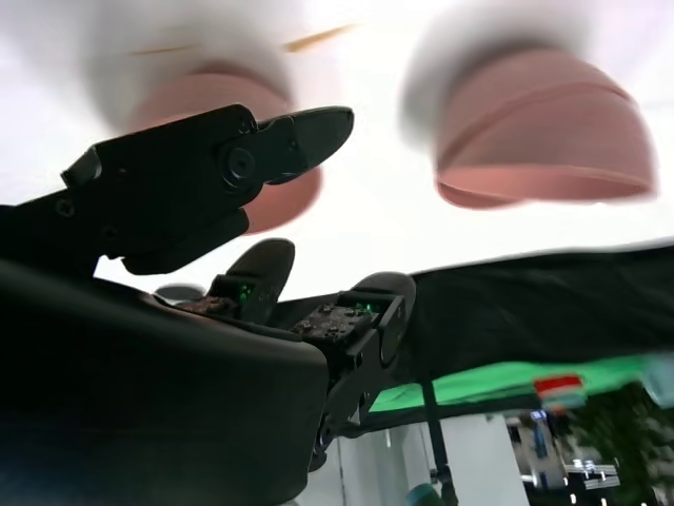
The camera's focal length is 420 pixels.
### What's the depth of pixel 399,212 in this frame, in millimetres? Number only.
400

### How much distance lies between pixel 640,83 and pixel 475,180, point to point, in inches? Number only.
5.3

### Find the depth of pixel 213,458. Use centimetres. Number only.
6.8

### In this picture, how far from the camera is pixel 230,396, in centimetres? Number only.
6.8

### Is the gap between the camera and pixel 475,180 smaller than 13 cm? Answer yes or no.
no

